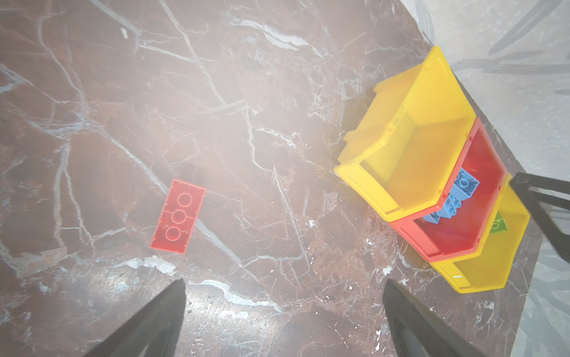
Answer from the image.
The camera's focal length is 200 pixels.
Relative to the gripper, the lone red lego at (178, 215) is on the left.
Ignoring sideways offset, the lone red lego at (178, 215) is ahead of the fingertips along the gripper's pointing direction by 4.0 inches.
